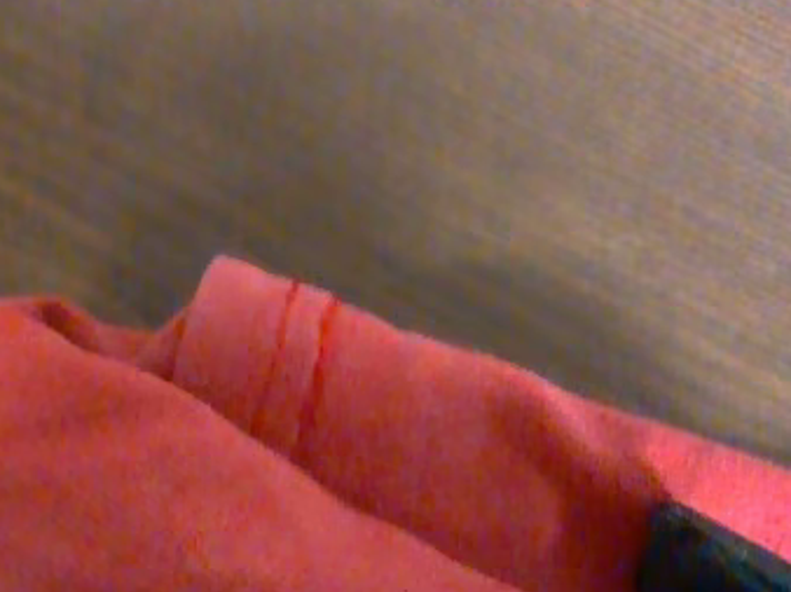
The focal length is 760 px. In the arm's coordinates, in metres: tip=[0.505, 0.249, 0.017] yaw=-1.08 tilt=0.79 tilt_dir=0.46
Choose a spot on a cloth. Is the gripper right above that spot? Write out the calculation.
Cloth: at (267, 499)
Going straight down, the gripper lands at: (279, 548)
Gap right in the image ≈ -0.002 m
Gap up in the image ≈ 0.007 m
Image right, in the arm's axes = (cos(yaw), sin(yaw)) = (cos(-1.08), sin(-1.08)) = (0.471, -0.882)
Image up, in the arm's axes = (-sin(yaw), cos(yaw)) = (0.882, 0.471)
Move = gap right * image right + gap up * image up = -0.002 * (0.471, -0.882) + 0.007 * (0.882, 0.471) = (0.005, 0.005) m
Goal = tip + move = (0.505, 0.249) + (0.005, 0.005) = (0.510, 0.254) m
Distance to move = sqrt(0.005^2 + 0.005^2) = 0.007 m
Lined up (within 0.02 m)? 0.007 < 0.02, so yes
